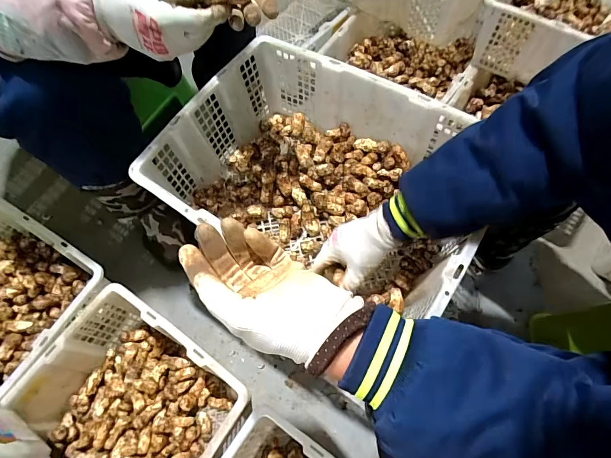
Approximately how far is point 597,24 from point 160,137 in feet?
3.480

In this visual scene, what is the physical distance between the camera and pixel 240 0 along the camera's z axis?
0.463m

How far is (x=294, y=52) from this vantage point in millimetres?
644

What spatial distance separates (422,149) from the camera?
0.640m

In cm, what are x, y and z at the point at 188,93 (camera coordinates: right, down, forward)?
(-36.7, -42.6, 111.3)

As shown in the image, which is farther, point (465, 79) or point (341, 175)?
point (465, 79)

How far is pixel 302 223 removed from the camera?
0.662m

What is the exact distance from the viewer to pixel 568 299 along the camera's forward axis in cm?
82.4

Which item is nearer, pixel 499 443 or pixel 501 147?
pixel 499 443

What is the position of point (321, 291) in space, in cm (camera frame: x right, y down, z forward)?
(1.3, 5.2, 29.0)

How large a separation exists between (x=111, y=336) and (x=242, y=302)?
2.099ft

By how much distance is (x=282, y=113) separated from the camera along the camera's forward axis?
787mm

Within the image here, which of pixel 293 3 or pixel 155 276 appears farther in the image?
pixel 293 3

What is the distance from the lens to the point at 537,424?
0.727 feet

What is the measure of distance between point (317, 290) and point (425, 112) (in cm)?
40.0

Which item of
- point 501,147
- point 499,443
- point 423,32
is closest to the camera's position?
point 499,443

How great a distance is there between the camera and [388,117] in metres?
0.609

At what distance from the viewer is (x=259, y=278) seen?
0.316 m

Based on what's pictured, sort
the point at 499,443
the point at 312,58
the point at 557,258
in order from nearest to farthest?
the point at 499,443 < the point at 312,58 < the point at 557,258

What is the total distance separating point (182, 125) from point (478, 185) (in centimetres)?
45.1

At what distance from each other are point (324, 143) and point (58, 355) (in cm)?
63.8

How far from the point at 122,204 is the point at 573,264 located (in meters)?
1.028

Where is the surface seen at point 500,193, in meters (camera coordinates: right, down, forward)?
(0.213, -0.038, 0.388)
